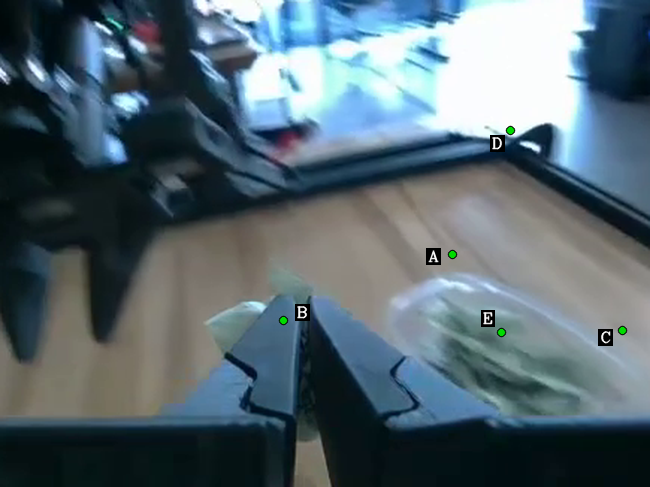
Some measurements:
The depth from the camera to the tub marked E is 0.320 m.
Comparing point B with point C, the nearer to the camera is point B.
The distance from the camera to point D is 0.641 m.
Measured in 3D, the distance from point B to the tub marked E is 0.261 m.
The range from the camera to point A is 0.477 m.
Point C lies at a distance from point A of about 0.147 m.
